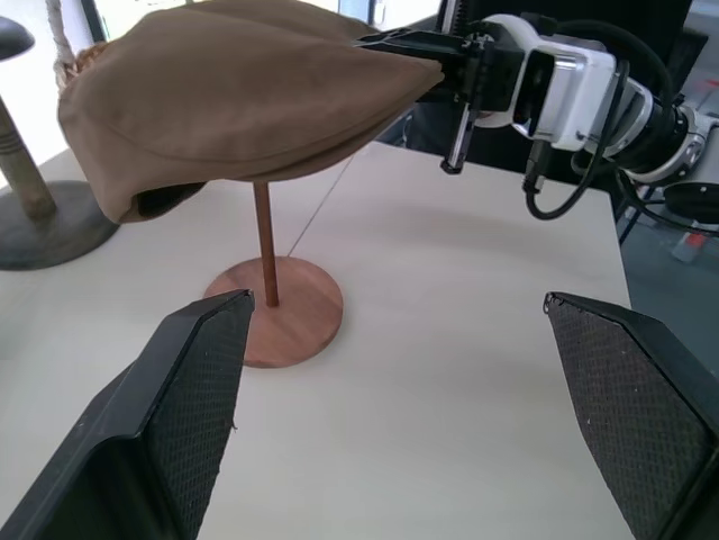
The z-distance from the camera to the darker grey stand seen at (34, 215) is 506 millimeters.
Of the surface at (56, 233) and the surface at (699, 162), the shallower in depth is the surface at (699, 162).
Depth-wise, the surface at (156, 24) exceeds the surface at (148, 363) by 194 millimeters.
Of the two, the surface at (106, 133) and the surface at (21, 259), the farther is the surface at (21, 259).
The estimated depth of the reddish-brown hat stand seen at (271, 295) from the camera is 426 millimeters.
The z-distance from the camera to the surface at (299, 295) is 448 millimeters.
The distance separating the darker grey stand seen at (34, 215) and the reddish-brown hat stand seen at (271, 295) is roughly 316 millimeters.
